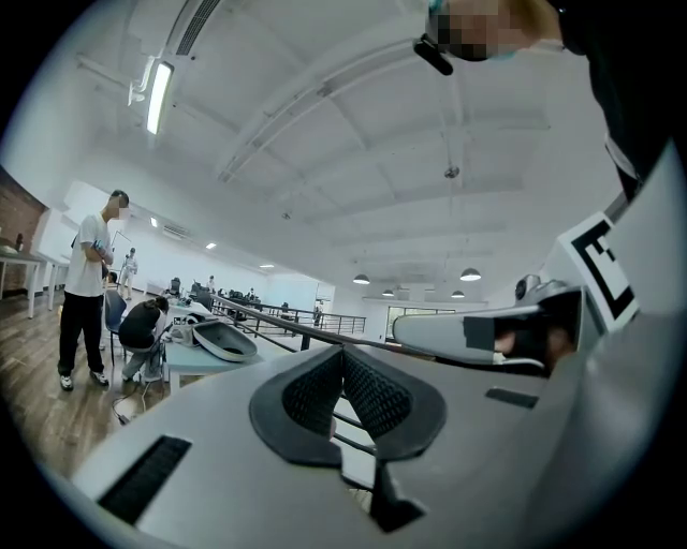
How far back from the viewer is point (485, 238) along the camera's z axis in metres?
3.727

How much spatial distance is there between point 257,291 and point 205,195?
13.290 feet

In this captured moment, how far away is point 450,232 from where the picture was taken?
156.64 inches

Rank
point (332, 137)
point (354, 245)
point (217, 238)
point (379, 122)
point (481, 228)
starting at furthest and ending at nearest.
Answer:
point (354, 245), point (481, 228), point (217, 238), point (332, 137), point (379, 122)

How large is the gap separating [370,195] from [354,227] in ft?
4.682

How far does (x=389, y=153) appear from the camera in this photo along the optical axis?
222.0 cm

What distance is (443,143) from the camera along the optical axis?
1.822 meters

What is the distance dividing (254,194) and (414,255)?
5252 mm

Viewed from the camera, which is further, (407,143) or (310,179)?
(310,179)

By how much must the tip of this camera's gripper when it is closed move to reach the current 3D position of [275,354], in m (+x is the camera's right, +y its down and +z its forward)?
(-0.532, 0.616, 1.028)

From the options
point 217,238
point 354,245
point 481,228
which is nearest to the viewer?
point 217,238

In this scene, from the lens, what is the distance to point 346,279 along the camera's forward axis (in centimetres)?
643.7

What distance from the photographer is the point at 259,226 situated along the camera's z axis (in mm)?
3611

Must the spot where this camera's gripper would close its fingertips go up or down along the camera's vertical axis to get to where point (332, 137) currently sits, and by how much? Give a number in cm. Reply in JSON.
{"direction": "up", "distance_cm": 211.7}

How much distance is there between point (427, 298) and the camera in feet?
19.533

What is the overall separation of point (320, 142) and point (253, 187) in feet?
6.592

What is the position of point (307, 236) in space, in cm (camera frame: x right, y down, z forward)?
(-105.6, -104.9, 487.2)

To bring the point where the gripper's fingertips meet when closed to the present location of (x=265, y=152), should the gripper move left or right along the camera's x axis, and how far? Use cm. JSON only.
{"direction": "left", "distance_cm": 134.9}

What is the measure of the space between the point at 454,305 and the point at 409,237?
11.898 feet

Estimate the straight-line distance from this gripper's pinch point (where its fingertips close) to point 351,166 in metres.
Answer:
3.094

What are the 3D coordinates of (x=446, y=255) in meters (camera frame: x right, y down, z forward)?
(3.559, -0.493, 4.921)

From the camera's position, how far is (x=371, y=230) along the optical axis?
4.704 metres

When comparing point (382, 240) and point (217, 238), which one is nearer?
point (217, 238)

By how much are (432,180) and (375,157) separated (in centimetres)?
124.4

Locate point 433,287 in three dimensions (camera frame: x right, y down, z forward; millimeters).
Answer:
(3659, 713, 5912)

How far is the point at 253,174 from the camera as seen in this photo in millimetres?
2825

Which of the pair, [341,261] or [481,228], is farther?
[341,261]
